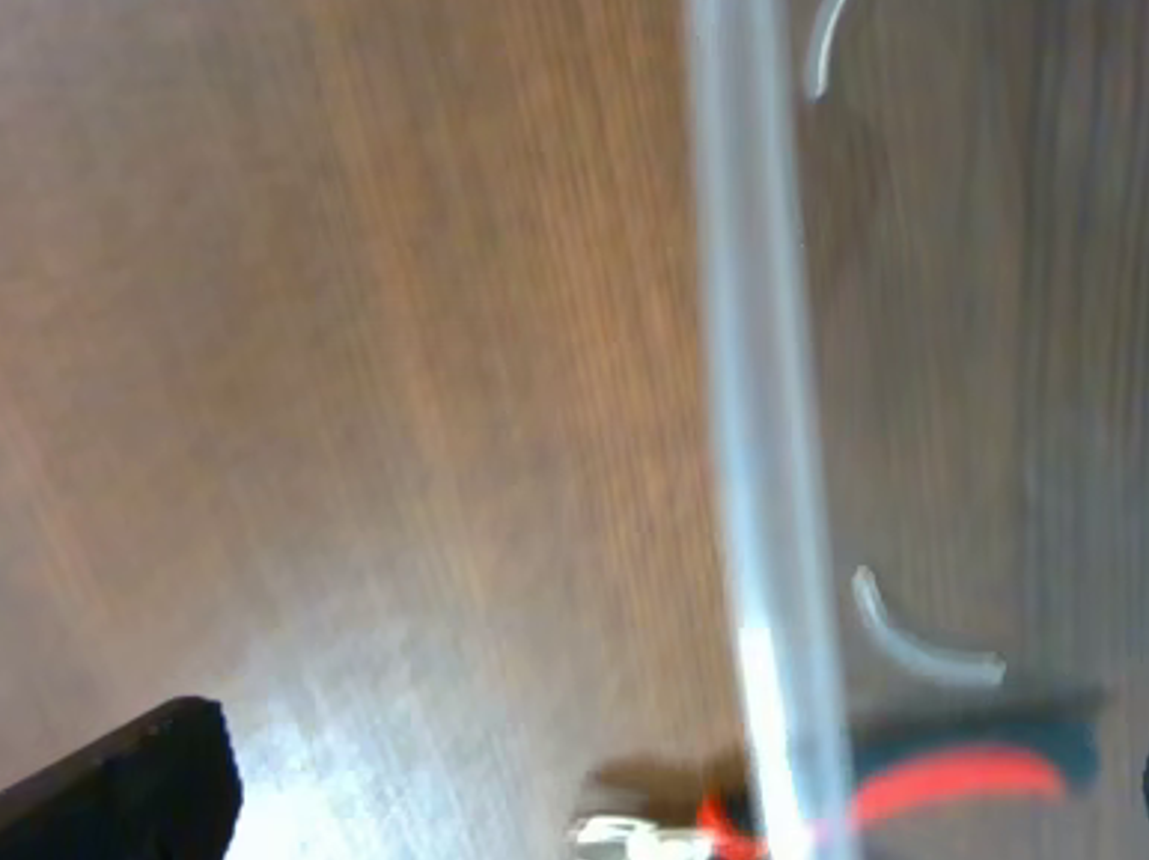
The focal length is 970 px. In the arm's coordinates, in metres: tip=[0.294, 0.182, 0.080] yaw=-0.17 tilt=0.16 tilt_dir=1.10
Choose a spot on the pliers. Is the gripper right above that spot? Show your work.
Pliers: at (1004, 757)
Going straight down, the gripper lands at: (675, 441)
Error right in the picture ≈ 0.070 m
Error up in the picture ≈ -0.073 m
Picture right, in the arm's axes = (cos(yaw), sin(yaw)) = (cos(-0.17), sin(-0.17)) = (0.986, -0.169)
Picture up, in the arm's axes = (-sin(yaw), cos(yaw)) = (0.169, 0.986)
Move = error right × picture right + error up × picture up = 0.070 × (0.986, -0.169) + (-0.073) × (0.169, 0.986) = (0.057, -0.084) m
Target = tip + move = (0.294, 0.182) + (0.057, -0.084) = (0.351, 0.098) m
Distance to move = √(0.057² + (-0.084)²) = 0.102 m
Lined up (within 0.02 m)? 0.102 ≥ 0.02, so no
